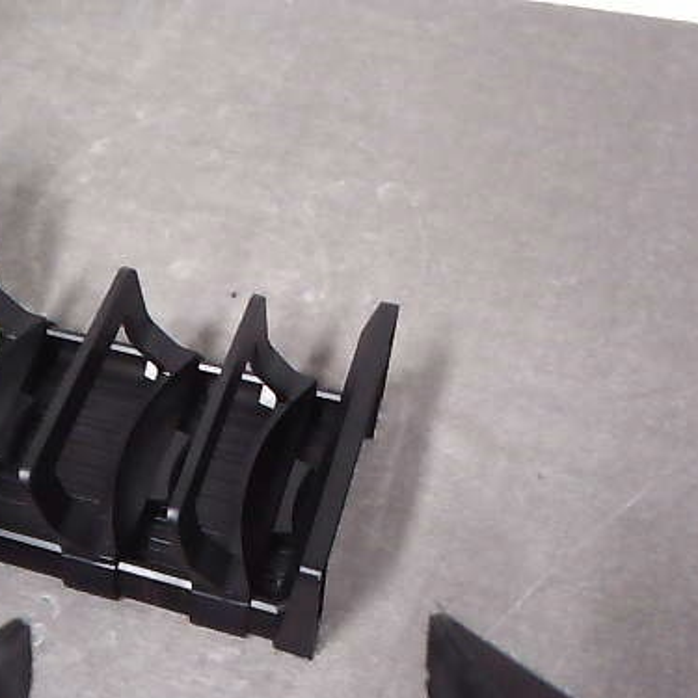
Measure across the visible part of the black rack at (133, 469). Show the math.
Actual size ≈ 12.4 cm
Opposite edges: (59, 575), (139, 284)
Size in pixels = √((139 − 59)² + (575 − 284)²) = 302 px
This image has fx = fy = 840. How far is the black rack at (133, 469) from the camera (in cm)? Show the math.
Distance = focal length × actual size / size in pixels = 840 × 12.4 / 302 = 34.5 cm
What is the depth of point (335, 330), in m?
0.41
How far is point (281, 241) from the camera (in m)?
0.45
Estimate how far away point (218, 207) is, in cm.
46.1
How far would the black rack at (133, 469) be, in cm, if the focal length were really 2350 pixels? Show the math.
Distance = focal length × actual size / size in pixels = 2350 × 12.4 / 302 = 96.5 cm
